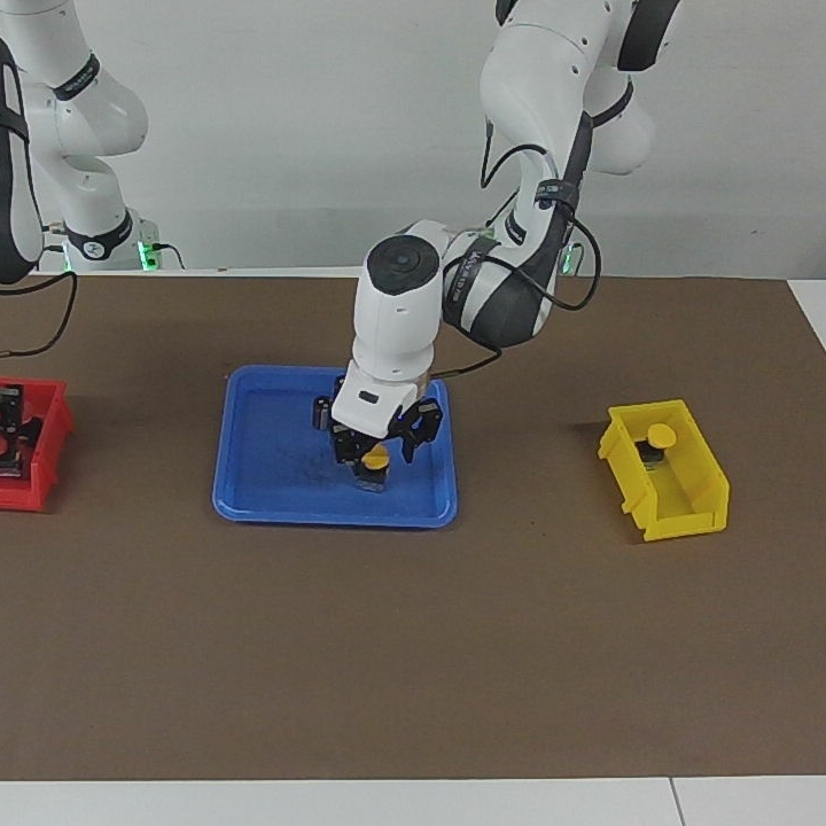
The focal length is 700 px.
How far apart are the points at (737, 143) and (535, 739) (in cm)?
163.7
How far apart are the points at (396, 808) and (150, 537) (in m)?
0.446
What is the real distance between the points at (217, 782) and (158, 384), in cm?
57.4
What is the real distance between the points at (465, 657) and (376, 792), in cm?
18.8
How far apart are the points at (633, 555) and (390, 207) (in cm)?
123.9
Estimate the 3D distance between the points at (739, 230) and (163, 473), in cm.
184.7
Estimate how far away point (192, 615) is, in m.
0.890
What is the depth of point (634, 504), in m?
0.960
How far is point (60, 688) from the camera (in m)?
0.837
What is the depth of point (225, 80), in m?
1.596
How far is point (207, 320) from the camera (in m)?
1.181
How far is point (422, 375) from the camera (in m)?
0.748
